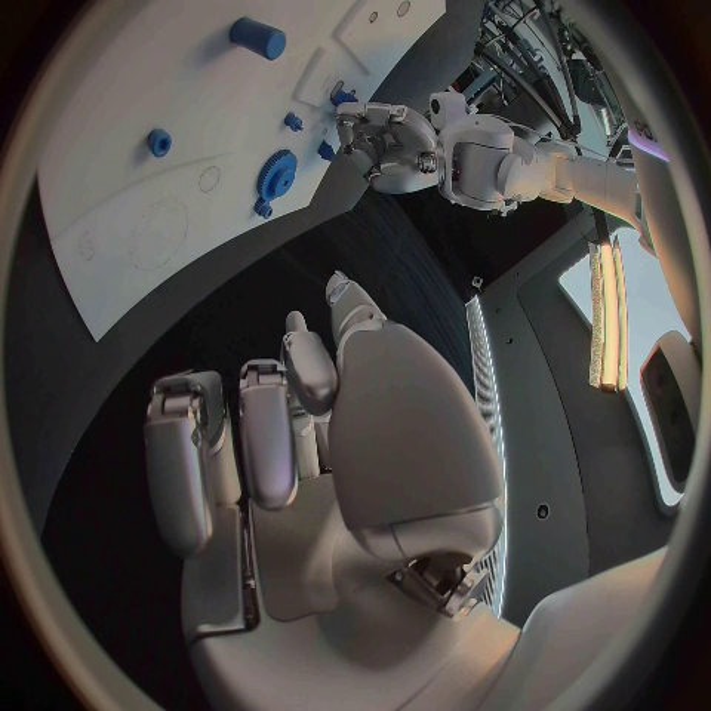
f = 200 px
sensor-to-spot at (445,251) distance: 2.32 m
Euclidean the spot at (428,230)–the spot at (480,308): 1.06 m
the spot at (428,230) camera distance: 2.26 m
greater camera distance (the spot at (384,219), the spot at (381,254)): The spot at (384,219)
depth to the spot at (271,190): 0.21 m
